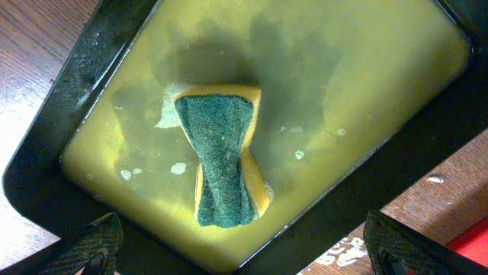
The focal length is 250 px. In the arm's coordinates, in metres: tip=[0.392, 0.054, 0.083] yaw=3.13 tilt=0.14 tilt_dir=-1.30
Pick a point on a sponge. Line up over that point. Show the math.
Sponge: at (217, 108)
Going straight down, the gripper lands at: (247, 161)
Error right in the picture ≈ -0.016 m
Error up in the picture ≈ 0.035 m
Picture right, in the arm's axes = (cos(yaw), sin(yaw)) = (cos(3.13), sin(3.13)) = (-1.000, 0.012)
Picture up, in the arm's axes = (-sin(yaw), cos(yaw)) = (-0.012, -1.000)
Move = error right * picture right + error up * picture up = -0.016 * (-1.000, 0.012) + 0.035 * (-0.012, -1.000) = (0.016, -0.035) m
Goal = tip + move = (0.392, 0.054) + (0.016, -0.035) = (0.408, 0.019) m
Distance to move = sqrt(0.016^2 + (-0.035)^2) = 0.038 m
Lined up already (within 0.02 m)? 0.038 >= 0.02, so no
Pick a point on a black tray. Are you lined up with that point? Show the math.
Black tray: at (48, 199)
Going straight down, the gripper lands at: (247, 161)
Error right in the picture ≈ -0.140 m
Error up in the picture ≈ -0.035 m
Picture right, in the arm's axes = (cos(yaw), sin(yaw)) = (cos(3.13), sin(3.13)) = (-1.000, 0.012)
Picture up, in the arm's axes = (-sin(yaw), cos(yaw)) = (-0.012, -1.000)
Move = error right * picture right + error up * picture up = -0.140 * (-1.000, 0.012) + (-0.035) * (-0.012, -1.000) = (0.140, 0.033) m
Goal = tip + move = (0.392, 0.054) + (0.140, 0.033) = (0.532, 0.087) m
Distance to move = sqrt(0.140^2 + 0.033^2) = 0.144 m
Lined up (within 0.02 m)? 0.144 >= 0.02, so no
